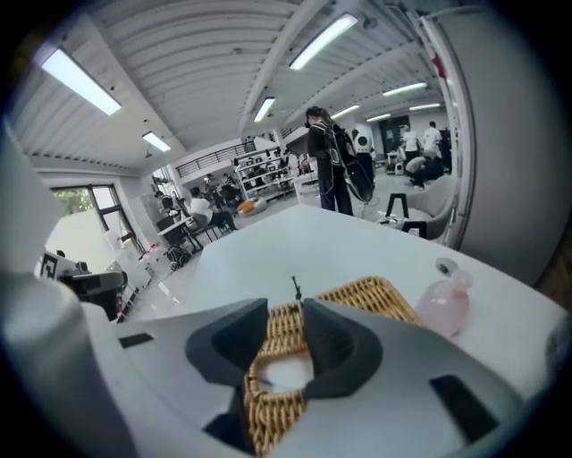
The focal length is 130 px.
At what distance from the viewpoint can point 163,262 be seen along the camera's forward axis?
8.389 feet

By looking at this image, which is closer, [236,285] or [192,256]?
[236,285]

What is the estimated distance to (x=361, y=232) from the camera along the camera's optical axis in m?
0.384

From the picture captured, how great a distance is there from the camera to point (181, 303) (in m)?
1.322

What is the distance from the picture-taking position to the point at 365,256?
0.966 feet

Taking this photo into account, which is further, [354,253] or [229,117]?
[229,117]

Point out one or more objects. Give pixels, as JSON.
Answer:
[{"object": "woven lid", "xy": [375, 295]}]

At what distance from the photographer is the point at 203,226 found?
2.524 meters

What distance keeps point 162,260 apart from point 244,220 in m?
2.442

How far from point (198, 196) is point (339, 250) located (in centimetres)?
296.5

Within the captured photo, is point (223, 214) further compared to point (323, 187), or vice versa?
point (223, 214)

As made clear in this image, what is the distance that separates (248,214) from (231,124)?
2.785 metres

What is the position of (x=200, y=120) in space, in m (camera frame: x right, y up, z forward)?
(-2.073, 2.642, 2.390)

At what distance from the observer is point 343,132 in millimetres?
1196

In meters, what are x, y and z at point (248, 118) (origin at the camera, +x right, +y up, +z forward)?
(-1.081, 3.196, 3.156)

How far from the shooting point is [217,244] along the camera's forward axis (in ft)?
2.030

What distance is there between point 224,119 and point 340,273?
4363mm

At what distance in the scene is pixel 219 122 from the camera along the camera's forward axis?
9.374ft
